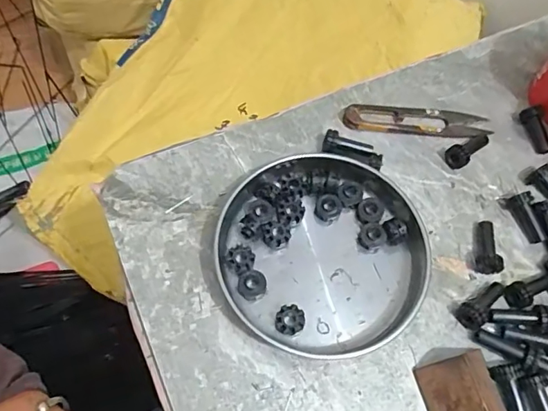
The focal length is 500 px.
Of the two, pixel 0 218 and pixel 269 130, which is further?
pixel 0 218

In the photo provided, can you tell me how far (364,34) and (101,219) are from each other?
0.550 metres

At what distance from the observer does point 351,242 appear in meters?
0.361

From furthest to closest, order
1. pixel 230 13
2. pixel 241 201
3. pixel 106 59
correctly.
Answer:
1. pixel 106 59
2. pixel 230 13
3. pixel 241 201

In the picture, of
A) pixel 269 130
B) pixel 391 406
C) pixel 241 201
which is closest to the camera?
pixel 391 406

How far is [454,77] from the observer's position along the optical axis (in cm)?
43.4

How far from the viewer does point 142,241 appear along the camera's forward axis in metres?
0.357

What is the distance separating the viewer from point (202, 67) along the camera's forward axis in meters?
0.876

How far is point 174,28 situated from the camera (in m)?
0.904

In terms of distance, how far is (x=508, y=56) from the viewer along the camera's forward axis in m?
0.453

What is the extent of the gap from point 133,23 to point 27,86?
0.636m

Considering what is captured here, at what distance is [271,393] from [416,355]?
99 mm

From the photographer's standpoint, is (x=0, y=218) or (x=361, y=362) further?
(x=0, y=218)

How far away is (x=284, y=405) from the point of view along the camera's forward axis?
31.3cm

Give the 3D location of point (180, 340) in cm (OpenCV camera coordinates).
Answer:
(-6.1, 8.9, 32.7)

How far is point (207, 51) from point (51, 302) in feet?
1.986

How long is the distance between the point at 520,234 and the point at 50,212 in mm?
770

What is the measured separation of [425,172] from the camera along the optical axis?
39.1cm

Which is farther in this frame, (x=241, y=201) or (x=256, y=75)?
(x=256, y=75)

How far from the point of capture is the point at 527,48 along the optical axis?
0.457m

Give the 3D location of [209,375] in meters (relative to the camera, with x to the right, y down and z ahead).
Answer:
(-0.041, 0.109, 0.319)

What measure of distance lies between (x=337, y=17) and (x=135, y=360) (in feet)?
2.189

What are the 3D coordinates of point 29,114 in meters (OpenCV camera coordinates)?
(-0.689, -0.256, 1.405)
